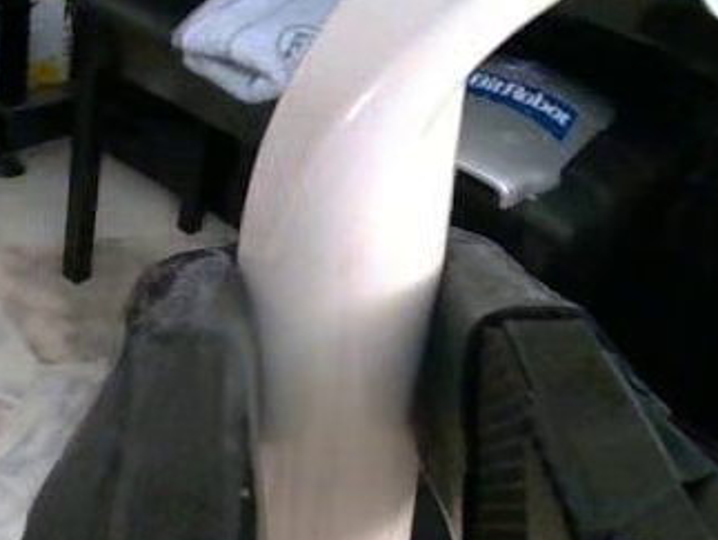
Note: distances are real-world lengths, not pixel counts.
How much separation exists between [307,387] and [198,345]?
0.021 m

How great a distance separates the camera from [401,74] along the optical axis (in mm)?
74

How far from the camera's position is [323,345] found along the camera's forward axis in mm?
85

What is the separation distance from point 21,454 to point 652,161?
2.531 feet

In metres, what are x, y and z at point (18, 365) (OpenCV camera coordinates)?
(-0.449, 0.125, 1.127)

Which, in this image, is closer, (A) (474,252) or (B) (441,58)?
(B) (441,58)

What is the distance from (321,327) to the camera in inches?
3.31

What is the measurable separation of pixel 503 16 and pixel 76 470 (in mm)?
47

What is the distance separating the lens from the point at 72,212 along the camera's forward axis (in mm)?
1255

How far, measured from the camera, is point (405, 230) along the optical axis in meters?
0.081

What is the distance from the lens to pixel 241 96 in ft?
3.155

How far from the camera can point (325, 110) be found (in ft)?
0.256

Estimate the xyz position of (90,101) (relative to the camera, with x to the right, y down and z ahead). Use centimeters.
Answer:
(-36.3, -23.0, 117.4)

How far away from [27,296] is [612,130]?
810 mm

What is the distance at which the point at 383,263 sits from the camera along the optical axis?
0.082 m

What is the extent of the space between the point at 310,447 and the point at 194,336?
0.087 feet

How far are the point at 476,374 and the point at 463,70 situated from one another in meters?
0.026

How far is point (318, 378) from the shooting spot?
0.284ft

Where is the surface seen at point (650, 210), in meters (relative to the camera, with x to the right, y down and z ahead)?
(0.294, -0.061, 0.957)
